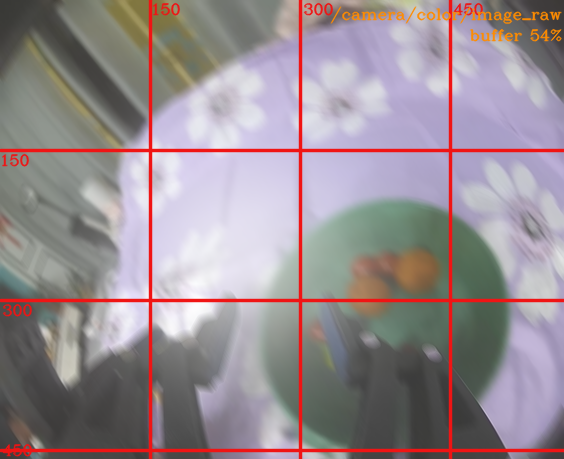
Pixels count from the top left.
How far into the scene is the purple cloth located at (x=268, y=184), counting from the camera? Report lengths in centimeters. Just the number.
39.1

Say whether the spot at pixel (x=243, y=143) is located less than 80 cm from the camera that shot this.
yes

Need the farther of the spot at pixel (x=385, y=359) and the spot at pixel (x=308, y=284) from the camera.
spot at pixel (x=308, y=284)

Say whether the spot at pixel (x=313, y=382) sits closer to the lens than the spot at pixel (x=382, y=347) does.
no

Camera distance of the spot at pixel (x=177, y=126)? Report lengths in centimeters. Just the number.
52.7

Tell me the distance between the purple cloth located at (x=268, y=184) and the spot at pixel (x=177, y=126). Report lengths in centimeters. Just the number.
38.0

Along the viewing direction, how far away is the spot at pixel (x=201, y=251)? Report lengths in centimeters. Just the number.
38.1

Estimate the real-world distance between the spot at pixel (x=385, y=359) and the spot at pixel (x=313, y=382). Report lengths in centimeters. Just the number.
13.0

